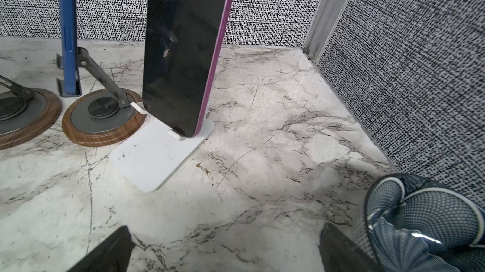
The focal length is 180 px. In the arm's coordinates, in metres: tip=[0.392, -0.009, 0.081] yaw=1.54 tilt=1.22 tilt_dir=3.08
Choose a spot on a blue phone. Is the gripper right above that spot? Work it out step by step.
Blue phone: at (68, 34)
Going straight down, the gripper lands at: (212, 264)
Error right in the image ≈ -0.112 m
Error up in the image ≈ 0.112 m
Image right, in the arm's axes = (cos(yaw), sin(yaw)) = (cos(1.54), sin(1.54)) = (0.031, 1.000)
Image up, in the arm's axes = (-sin(yaw), cos(yaw)) = (-1.000, 0.031)
Move = error right × image right + error up × image up = -0.112 × (0.031, 1.000) + 0.112 × (-1.000, 0.031) = (-0.115, -0.109) m
Target = tip + move = (0.392, -0.009) + (-0.115, -0.109) = (0.277, -0.118) m
Distance to move = √((-0.115)² + (-0.109)²) = 0.158 m
Lined up (within 0.02 m)? 0.158 ≥ 0.02, so no
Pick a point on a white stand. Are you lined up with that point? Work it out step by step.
White stand: at (154, 160)
Going straight down, the gripper lands at: (212, 264)
Error right in the image ≈ -0.064 m
Error up in the image ≈ 0.084 m
Image right, in the arm's axes = (cos(yaw), sin(yaw)) = (cos(1.54), sin(1.54)) = (0.031, 1.000)
Image up, in the arm's axes = (-sin(yaw), cos(yaw)) = (-1.000, 0.031)
Move = error right × image right + error up × image up = -0.064 × (0.031, 1.000) + 0.084 × (-1.000, 0.031) = (-0.086, -0.061) m
Target = tip + move = (0.392, -0.009) + (-0.086, -0.061) = (0.306, -0.070) m
Distance to move = √((-0.086)² + (-0.061)²) = 0.105 m
Lined up (within 0.02 m)? 0.105 ≥ 0.02, so no
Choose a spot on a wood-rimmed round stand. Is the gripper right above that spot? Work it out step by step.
Wood-rimmed round stand: at (100, 118)
Going straight down, the gripper lands at: (212, 264)
Error right in the image ≈ -0.135 m
Error up in the image ≈ 0.131 m
Image right, in the arm's axes = (cos(yaw), sin(yaw)) = (cos(1.54), sin(1.54)) = (0.031, 1.000)
Image up, in the arm's axes = (-sin(yaw), cos(yaw)) = (-1.000, 0.031)
Move = error right × image right + error up × image up = -0.135 × (0.031, 1.000) + 0.131 × (-1.000, 0.031) = (-0.135, -0.131) m
Target = tip + move = (0.392, -0.009) + (-0.135, -0.131) = (0.257, -0.140) m
Distance to move = √((-0.135)² + (-0.131)²) = 0.188 m
Lined up (within 0.02 m)? 0.188 ≥ 0.02, so no
